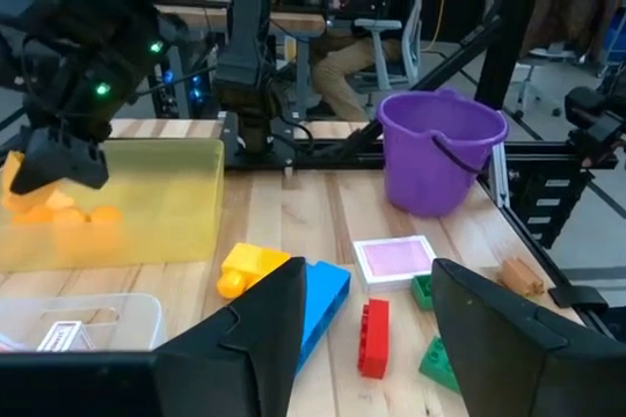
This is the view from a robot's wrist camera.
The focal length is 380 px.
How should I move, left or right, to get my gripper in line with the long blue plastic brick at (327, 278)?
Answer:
left
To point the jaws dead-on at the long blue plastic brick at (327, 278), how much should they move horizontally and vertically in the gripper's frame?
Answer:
2.2 cm to the left; 14.0 cm down
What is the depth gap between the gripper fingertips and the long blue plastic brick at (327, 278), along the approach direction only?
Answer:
24.1 cm
